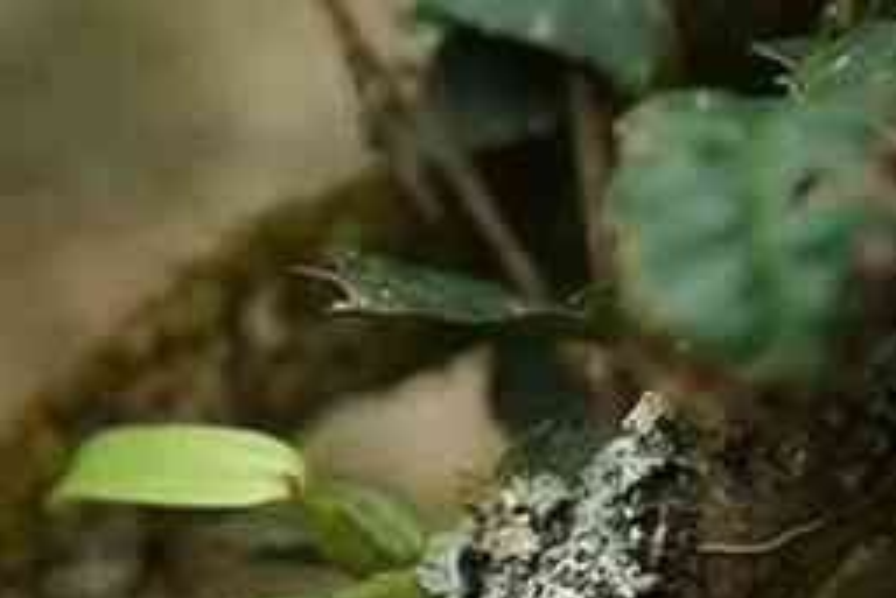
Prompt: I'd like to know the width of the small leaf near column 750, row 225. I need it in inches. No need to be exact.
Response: ~1 inch

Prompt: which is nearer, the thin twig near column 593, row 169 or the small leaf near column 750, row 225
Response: the small leaf

